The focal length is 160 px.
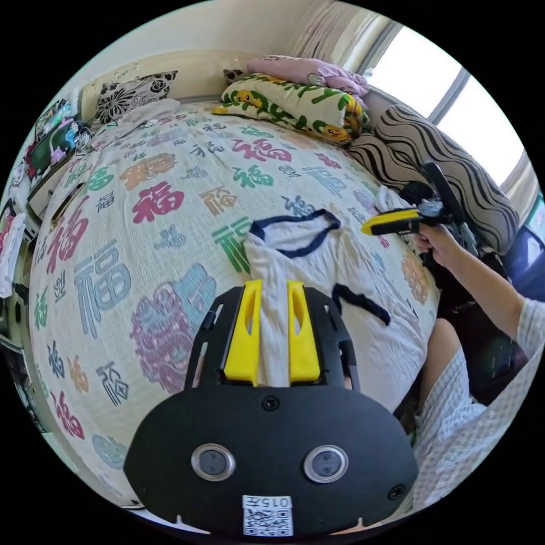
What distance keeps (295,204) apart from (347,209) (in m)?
0.196

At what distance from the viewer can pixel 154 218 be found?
0.922ft

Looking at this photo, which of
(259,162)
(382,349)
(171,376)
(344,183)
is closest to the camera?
(171,376)

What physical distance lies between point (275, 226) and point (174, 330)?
0.285 m

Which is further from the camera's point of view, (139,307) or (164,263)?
(164,263)

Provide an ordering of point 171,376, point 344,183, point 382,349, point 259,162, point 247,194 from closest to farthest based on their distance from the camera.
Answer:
point 171,376 < point 382,349 < point 247,194 < point 259,162 < point 344,183

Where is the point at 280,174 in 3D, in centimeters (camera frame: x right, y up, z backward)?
(1.7, 32.6, -44.2)

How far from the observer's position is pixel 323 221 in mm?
389

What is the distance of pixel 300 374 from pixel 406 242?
2.441 ft

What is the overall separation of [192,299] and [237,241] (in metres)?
0.141

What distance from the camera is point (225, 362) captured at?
0.064 m

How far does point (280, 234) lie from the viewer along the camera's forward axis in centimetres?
34.0

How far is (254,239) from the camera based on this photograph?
28.7 centimetres

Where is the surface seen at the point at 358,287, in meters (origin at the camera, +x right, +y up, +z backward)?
(0.193, -0.023, -0.339)

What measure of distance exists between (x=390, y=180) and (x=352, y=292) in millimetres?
923

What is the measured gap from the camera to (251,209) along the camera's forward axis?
13.73 inches

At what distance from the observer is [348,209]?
464 millimetres

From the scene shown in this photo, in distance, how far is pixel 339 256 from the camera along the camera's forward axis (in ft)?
1.184

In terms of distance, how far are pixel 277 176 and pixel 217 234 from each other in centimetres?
28.6

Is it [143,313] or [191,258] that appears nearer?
[143,313]

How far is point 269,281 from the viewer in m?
0.289

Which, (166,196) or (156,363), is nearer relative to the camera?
(156,363)

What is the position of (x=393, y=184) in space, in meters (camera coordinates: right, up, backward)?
(0.724, 0.573, -0.714)
